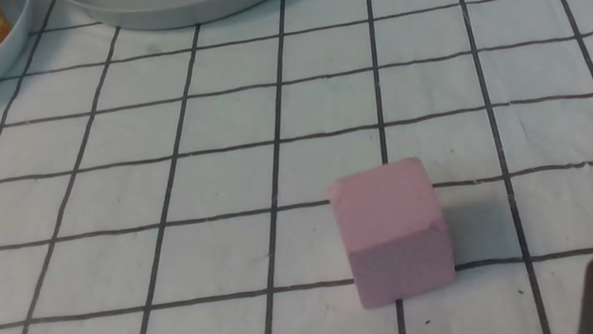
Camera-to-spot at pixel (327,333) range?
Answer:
around 26.8 cm
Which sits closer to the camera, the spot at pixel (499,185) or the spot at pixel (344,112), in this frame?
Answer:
the spot at pixel (499,185)
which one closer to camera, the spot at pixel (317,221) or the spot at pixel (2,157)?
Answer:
the spot at pixel (317,221)
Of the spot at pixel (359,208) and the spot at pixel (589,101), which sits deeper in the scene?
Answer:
the spot at pixel (589,101)
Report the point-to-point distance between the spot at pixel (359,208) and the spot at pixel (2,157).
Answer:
around 20.4 cm
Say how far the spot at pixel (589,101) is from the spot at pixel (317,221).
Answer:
around 12.5 cm
